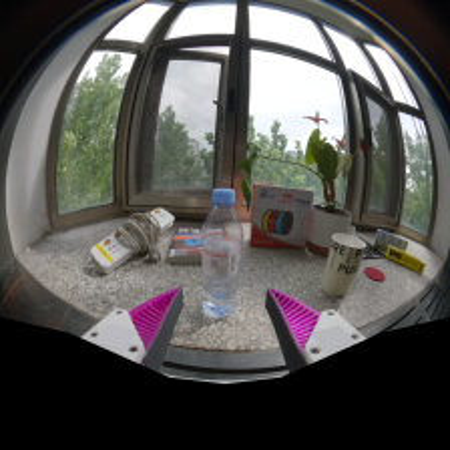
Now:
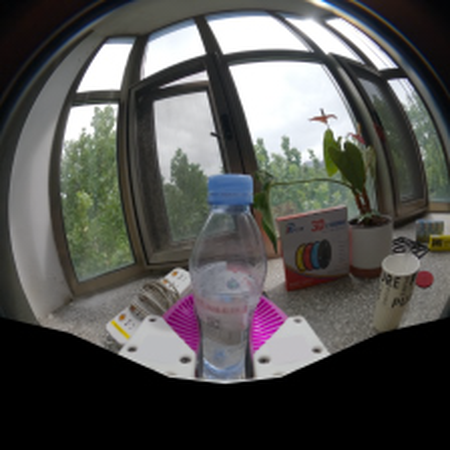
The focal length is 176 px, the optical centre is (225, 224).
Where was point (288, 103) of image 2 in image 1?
[291, 96]
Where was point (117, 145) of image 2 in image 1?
[125, 92]
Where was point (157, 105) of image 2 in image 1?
[172, 64]
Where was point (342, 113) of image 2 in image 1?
[338, 121]
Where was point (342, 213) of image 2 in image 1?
[309, 195]
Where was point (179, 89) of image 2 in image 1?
[197, 55]
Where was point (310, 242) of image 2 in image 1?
[277, 209]
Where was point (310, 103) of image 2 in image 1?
[311, 102]
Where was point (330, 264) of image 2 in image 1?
[290, 233]
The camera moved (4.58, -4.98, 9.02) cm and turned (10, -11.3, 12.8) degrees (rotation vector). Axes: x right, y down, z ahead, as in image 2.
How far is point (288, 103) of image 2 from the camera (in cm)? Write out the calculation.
Same point in image 1: (291, 96)
Lens distortion: too large to triangulate
Depth by eye ≈ 69.4 cm
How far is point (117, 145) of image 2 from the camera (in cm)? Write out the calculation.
Same point in image 1: (125, 92)
Lens distortion: too large to triangulate
Depth by eye ≈ 79.5 cm
